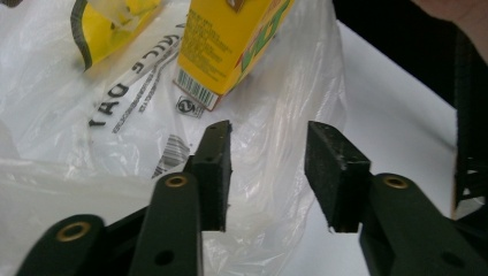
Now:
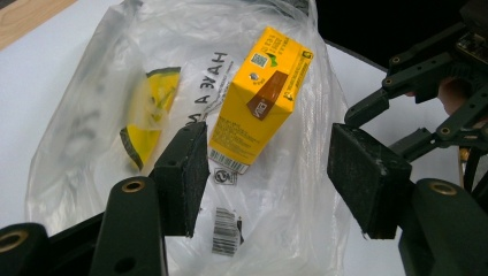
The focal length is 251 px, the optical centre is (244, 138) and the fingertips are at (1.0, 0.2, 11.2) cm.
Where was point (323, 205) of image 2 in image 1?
[292, 154]
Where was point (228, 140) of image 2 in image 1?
[197, 51]
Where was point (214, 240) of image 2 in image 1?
[157, 169]
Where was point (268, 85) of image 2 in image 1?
out of view
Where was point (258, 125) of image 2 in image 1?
[232, 24]
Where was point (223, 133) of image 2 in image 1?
[193, 39]
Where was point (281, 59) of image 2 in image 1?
out of view
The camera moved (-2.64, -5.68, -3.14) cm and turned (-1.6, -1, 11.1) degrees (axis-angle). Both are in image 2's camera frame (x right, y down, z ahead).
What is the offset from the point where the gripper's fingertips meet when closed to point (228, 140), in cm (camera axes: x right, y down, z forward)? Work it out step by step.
In image 1: (197, 51)
Lens distortion: small
Without the rotation = (197, 51) rotated by (1.6, 1, -11.1) degrees = (184, 54)
Disparity in y = 54 - 140 = -86 px
Pixels from centre = 54 - 138 = -84 px
Depth = (focal length * move down - pixels from centre * move ahead) / disparity = (251 * (-5.68) - (-84) * (-3.14)) / (-86) = (-1425.68 - 263.76) / (-86) = -1689.44 / (-86) = 19.6 cm
Right of the camera = (x - centre x) * depth / focal length = (228 - 244) * 19.6 / 251 = -1.2 cm
Down from the camera = (y - centre y) * depth / focal length = (140 - 138) * 19.6 / 251 = 0.2 cm
Offset = (right, down, depth) - fingertips = (-1.2, 0.2, 19.6) - (1.0, 0.2, 11.2) = (-2.2, 0.0, 8.4) cm
Is that point where the fingertips would close? no
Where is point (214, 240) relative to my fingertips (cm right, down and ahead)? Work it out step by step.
In image 1: (157, 169)
Lens distortion: small
Without the rotation = (157, 169) rotated by (1.6, 1, -11.1) degrees = (169, 177)
Disparity in y = 177 - 240 = -63 px
Pixels from centre = 177 - 138 = 39 px
Depth = (focal length * move down - pixels from centre * move ahead) / disparity = (251 * (-5.68) - 39 * (-3.14)) / (-63) = (-1425.68 - (-122.46)) / (-63) = -1303.22 / (-63) = 20.7 cm
Right of the camera = (x - centre x) * depth / focal length = (214 - 244) * 20.7 / 251 = -2.5 cm
Down from the camera = (y - centre y) * depth / focal length = (240 - 138) * 20.7 / 251 = 8.4 cm
Offset = (right, down, depth) - fingertips = (-2.5, 8.4, 20.7) - (1.0, 0.2, 11.2) = (-3.5, 8.2, 9.5) cm
Is that point where the fingertips would close? no
